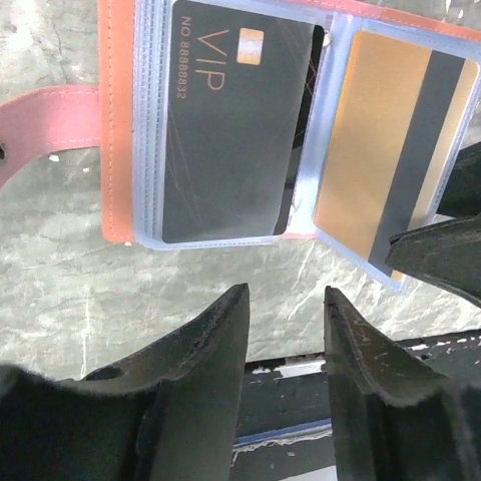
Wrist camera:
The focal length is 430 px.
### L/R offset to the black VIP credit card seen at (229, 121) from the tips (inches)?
In the left-right direction, the black VIP credit card seen at (229, 121) is displaced from the claw by 0.8 inches left.

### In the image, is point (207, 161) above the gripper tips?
Yes.

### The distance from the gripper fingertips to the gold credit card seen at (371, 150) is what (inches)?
Straight-line range from the fingertips to the gold credit card seen at (371, 150): 2.6 inches.

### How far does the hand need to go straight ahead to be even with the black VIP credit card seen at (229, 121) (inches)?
Only counting the approach direction, the black VIP credit card seen at (229, 121) is forward of the fingertip plane by 2.0 inches.

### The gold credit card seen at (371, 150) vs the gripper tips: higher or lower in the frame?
The gold credit card seen at (371, 150) is higher in the frame.

